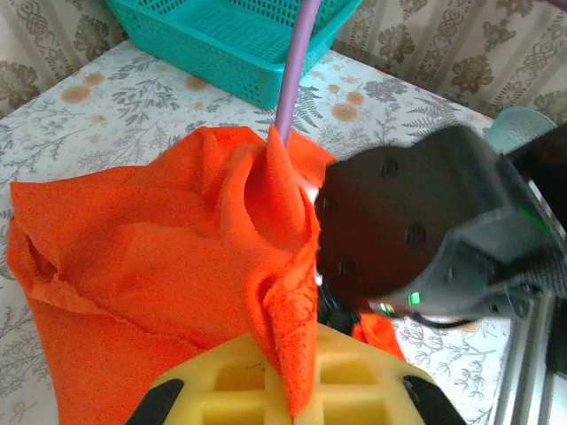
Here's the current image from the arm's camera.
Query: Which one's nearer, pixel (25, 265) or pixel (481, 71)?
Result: Pretty sure it's pixel (25, 265).
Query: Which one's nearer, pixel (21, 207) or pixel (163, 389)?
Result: Pretty sure it's pixel (163, 389).
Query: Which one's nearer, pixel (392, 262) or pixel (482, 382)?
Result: Pretty sure it's pixel (392, 262).
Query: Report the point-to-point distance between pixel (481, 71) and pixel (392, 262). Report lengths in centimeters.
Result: Estimated: 59.6 centimeters.
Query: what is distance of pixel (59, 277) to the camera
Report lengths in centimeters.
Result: Approximately 35.1 centimeters.
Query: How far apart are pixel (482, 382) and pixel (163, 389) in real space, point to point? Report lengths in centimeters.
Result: It comes to 38.8 centimeters.
